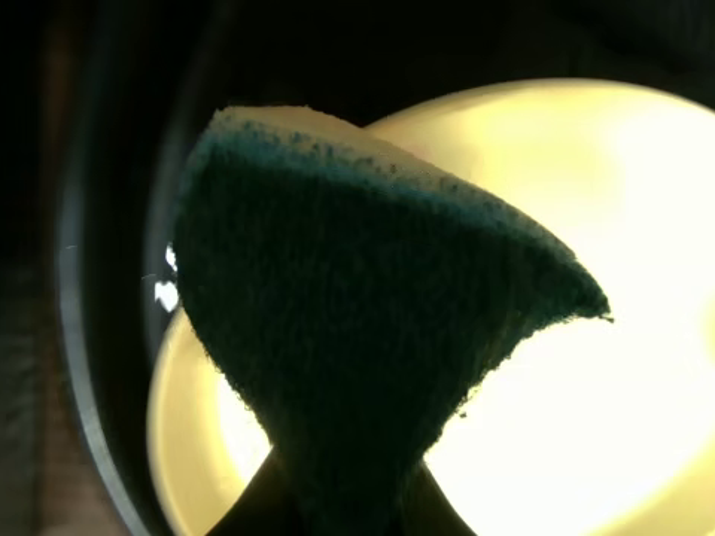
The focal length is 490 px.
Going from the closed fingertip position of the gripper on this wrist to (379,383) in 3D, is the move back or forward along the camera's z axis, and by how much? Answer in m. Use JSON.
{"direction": "back", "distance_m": 0.032}

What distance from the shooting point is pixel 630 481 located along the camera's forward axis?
0.168m

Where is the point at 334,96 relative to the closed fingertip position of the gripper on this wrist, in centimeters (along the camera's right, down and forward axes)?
(-0.1, -7.4, 1.7)

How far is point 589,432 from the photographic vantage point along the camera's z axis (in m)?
0.160

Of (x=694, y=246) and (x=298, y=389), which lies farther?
(x=694, y=246)

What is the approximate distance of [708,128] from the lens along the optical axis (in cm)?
12.0

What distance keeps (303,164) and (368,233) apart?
13 millimetres

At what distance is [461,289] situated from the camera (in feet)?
0.212

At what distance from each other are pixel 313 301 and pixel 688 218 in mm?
120

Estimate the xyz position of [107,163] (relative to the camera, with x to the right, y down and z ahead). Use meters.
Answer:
(-0.059, -0.025, 0.113)

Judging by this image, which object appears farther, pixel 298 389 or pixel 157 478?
pixel 157 478

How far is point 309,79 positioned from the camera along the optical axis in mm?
110

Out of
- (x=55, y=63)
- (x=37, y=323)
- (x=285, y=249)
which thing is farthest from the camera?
(x=37, y=323)

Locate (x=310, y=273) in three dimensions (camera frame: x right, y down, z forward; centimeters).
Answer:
(-0.6, 0.1, 6.3)

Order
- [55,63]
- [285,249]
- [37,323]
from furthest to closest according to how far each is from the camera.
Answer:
[37,323] → [55,63] → [285,249]

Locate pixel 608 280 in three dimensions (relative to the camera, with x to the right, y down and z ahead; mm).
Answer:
(71, 4, 139)

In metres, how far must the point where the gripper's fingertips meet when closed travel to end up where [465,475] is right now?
0.085

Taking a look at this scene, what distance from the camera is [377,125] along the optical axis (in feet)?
0.378

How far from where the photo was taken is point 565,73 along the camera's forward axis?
11.8cm

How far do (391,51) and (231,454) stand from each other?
125mm

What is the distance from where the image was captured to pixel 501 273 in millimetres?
66

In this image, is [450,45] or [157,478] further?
[157,478]

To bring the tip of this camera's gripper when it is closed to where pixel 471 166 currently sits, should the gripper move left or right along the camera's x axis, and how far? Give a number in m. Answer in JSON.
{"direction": "right", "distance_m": 0.032}

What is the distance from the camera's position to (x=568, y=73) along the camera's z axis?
0.387 feet

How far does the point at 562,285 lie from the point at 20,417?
0.153m
